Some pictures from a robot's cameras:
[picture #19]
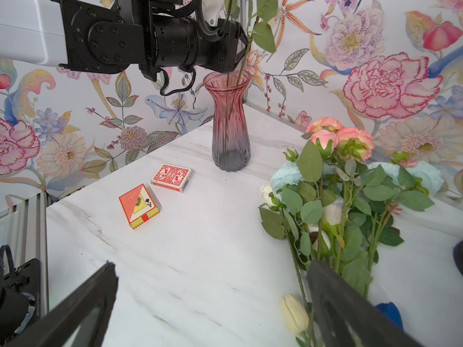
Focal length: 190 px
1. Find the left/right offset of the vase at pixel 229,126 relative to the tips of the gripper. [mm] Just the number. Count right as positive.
38
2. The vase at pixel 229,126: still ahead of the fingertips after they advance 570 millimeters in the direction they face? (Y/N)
N
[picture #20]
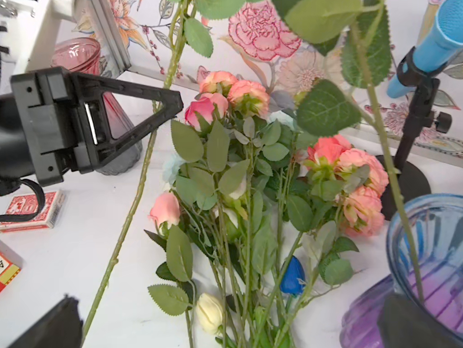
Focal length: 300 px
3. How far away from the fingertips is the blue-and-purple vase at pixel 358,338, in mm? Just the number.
277
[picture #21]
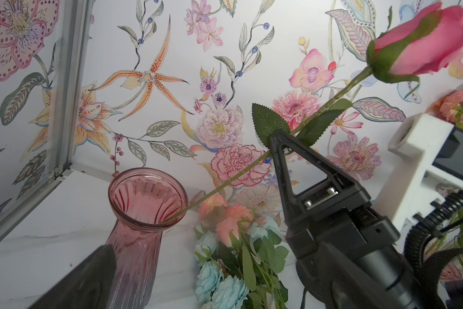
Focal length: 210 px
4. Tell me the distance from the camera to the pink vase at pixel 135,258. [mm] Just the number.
272
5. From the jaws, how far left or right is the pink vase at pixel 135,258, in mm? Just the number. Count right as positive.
-105
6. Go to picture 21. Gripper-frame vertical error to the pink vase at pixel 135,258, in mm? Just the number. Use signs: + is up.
-165
